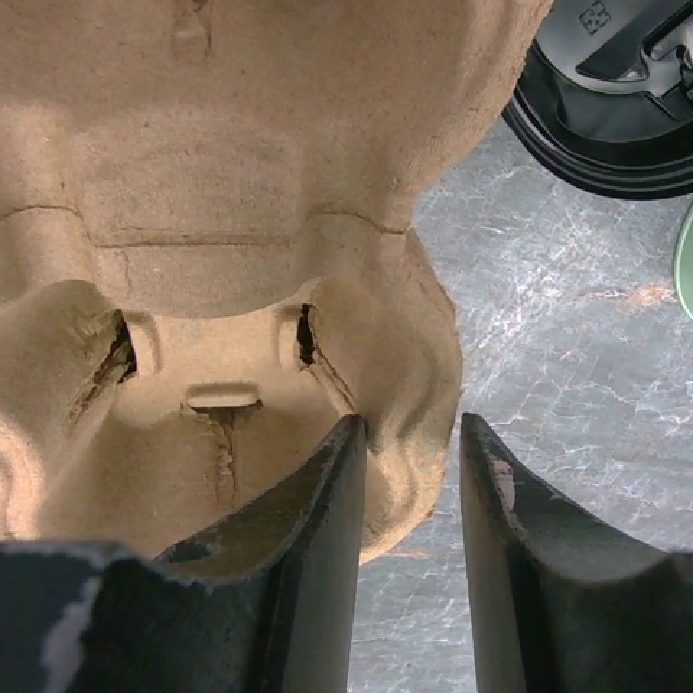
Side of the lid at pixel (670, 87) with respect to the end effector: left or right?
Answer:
Right
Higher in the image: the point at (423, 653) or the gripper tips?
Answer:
The gripper tips
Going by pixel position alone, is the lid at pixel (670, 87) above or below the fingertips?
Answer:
Above
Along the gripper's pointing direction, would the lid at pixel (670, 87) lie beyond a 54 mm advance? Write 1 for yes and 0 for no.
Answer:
1
